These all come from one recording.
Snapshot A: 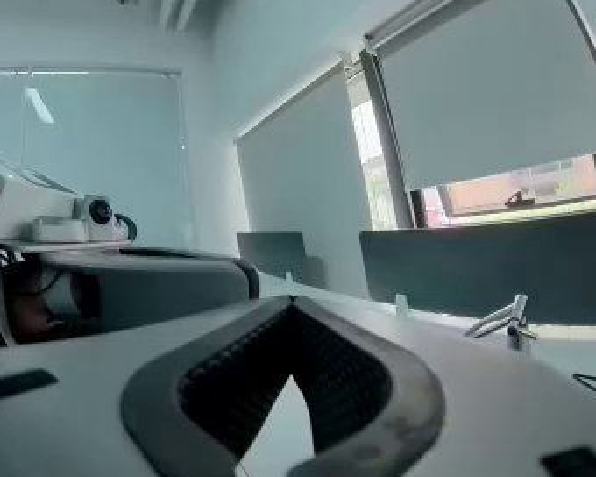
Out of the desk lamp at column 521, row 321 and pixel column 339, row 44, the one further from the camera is pixel column 339, row 44.
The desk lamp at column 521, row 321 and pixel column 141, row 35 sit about 252.3 cm from each other.
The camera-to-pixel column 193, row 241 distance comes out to 187.2 cm.
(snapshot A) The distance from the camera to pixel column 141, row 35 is 149.1 cm.
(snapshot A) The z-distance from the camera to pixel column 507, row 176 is 90.3 cm.
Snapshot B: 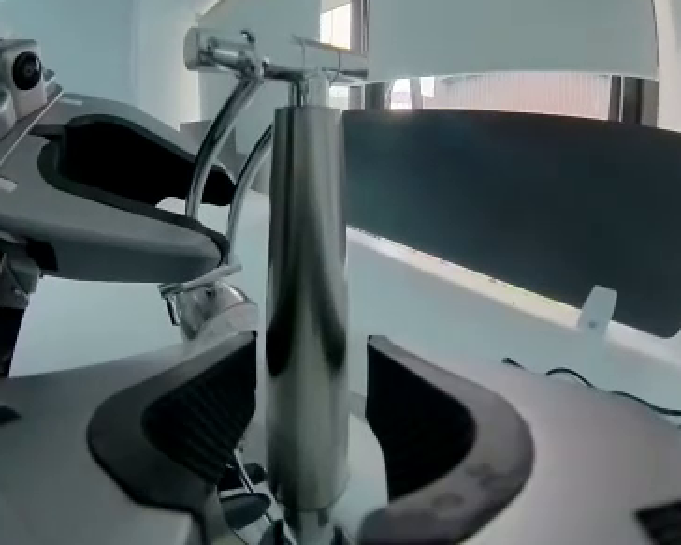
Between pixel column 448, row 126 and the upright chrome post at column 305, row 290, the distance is 38.4 cm.
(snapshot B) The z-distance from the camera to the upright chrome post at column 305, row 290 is 9.5 cm.
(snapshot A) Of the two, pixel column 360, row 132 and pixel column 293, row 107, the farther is pixel column 293, row 107.
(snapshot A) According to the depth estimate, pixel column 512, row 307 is 21.8 cm from the camera.
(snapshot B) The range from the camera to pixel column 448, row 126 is 36.3 cm.
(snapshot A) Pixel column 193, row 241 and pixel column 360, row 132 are 140.5 cm apart.
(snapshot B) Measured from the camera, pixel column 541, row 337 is 31.6 cm away.
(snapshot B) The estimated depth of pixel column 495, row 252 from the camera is 38.7 cm.
